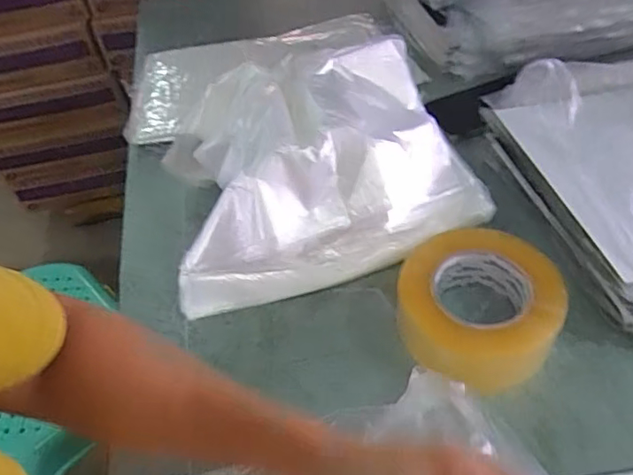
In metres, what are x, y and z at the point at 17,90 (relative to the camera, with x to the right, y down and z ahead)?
(-0.881, -0.432, 1.665)

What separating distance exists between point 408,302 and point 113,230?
172.7cm

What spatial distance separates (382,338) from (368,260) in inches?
3.23

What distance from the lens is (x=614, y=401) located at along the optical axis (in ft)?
1.436

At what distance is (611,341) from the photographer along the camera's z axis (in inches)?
18.37

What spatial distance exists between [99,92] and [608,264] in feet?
5.151

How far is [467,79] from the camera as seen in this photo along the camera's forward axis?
2.525 ft

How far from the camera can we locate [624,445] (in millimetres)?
413

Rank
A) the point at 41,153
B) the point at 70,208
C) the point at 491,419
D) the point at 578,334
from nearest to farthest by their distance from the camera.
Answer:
the point at 491,419 → the point at 578,334 → the point at 41,153 → the point at 70,208

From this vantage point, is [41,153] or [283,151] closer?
[283,151]

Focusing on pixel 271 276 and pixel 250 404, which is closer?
pixel 250 404

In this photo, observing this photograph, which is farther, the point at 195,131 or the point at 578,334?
the point at 195,131

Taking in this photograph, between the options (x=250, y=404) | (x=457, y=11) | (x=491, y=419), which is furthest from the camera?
(x=457, y=11)

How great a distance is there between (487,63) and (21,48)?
4.622 feet

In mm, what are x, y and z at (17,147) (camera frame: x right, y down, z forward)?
(-916, -275, 1731)

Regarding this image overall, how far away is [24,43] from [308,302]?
58.58 inches

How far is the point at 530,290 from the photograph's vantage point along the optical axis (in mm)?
465

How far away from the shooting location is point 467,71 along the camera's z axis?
76.2cm

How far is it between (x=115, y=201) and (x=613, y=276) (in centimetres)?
171.9

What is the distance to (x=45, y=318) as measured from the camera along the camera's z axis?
1.011 ft

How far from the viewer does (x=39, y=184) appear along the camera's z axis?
1817mm

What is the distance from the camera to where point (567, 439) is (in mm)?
417

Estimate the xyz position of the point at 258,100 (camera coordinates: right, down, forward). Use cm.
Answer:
(-5.5, -13.0, 53.0)
